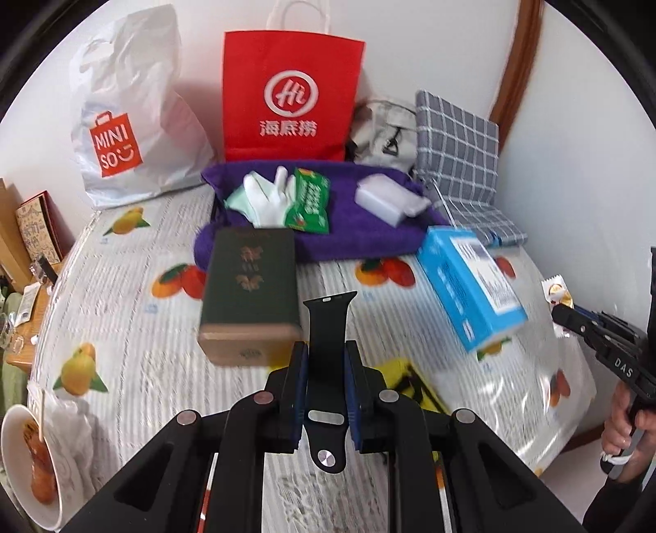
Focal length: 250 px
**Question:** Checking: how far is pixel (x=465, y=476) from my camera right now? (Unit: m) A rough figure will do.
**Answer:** 0.04 m.

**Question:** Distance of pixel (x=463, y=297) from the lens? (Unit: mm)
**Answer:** 257 mm.

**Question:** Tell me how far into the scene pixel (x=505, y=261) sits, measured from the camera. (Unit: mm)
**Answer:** 391 mm.

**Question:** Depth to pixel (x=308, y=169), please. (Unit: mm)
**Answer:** 410 mm.

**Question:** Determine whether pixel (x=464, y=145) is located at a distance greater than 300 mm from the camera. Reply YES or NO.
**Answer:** YES.

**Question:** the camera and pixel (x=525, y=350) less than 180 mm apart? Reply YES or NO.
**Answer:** NO.

